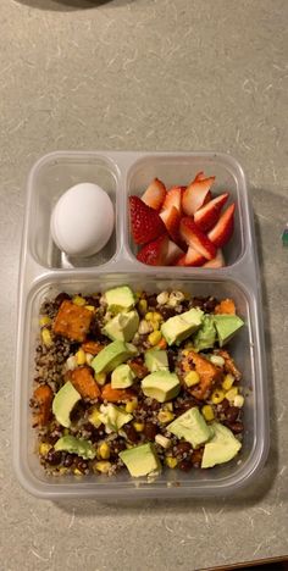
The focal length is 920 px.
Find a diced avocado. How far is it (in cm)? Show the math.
Pixel: (220, 447)
Opposite edges: (206, 467), (228, 428)
Apparent size = √((228 − 206)² + (467 − 428)²) = 45 px
True size ≈ 3.0 cm
Distance = focal length × true size ÷ apparent size = 920 × 3.0 ÷ 45 = 61.3 cm
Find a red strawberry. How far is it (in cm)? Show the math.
Pixel: (144, 221)
Opposite edges: (133, 197), (153, 239)
Apparent size = √((153 − 133)² + (239 − 197)²) = 47 px
True size ≈ 3.4 cm
Distance = focal length × true size ÷ apparent size = 920 × 3.4 ÷ 47 = 66.6 cm
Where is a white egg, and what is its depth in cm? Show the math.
Pixel: (82, 220)
Opposite edges: (72, 255), (92, 183)
Apparent size = √((92 − 72)² + (255 − 183)²) = 75 px
True size ≈ 5.4 cm
Distance = focal length × true size ÷ apparent size = 920 × 5.4 ÷ 75 = 66.2 cm
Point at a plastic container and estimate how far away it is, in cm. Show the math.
Pixel: (153, 278)
Opposite edges: (116, 154), (162, 495)
Apparent size = √((162 − 116)² + (495 − 154)²) = 344 px
True size ≈ 24.7 cm
Distance = focal length × true size ÷ apparent size = 920 × 24.7 ÷ 344 = 66.1 cm
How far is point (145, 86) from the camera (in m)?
0.743
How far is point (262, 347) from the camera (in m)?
0.651
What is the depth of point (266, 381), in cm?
65.2
